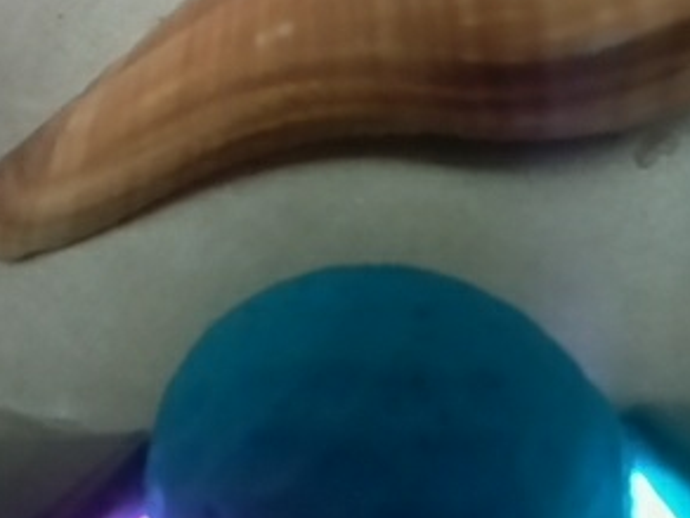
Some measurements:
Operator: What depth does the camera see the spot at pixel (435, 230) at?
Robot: 6.3cm
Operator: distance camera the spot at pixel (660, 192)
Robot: 6.2cm
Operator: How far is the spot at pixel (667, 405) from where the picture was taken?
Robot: 6.4cm
